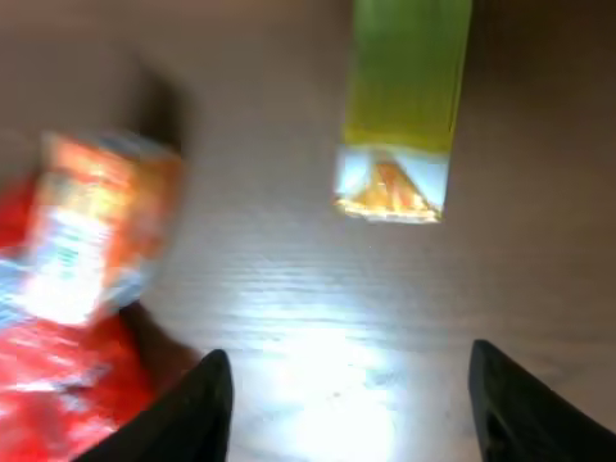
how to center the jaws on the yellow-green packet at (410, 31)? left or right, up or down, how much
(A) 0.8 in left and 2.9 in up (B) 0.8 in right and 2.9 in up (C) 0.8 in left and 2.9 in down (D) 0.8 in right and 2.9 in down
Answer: B
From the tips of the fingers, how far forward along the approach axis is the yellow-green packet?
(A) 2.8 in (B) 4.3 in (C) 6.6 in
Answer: A
